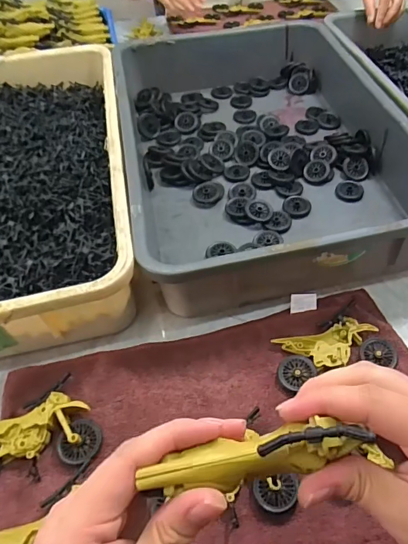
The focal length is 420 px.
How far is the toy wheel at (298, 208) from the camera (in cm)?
57.8
